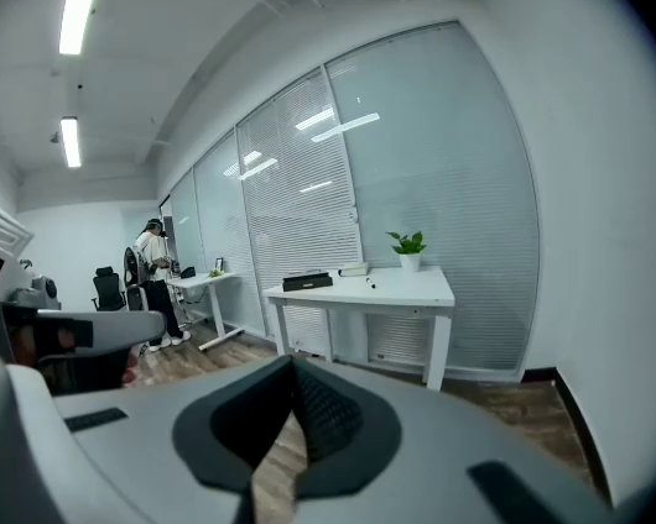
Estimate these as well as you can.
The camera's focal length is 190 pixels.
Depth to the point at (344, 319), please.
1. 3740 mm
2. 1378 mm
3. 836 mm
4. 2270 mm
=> 2
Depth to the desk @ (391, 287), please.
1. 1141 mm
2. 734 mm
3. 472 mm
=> 2
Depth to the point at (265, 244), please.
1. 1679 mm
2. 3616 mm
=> 1
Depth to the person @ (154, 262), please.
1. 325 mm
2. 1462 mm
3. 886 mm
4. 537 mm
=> 2
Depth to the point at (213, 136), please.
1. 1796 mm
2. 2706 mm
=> 1
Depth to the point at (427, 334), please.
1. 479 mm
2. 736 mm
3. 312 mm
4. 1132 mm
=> 4
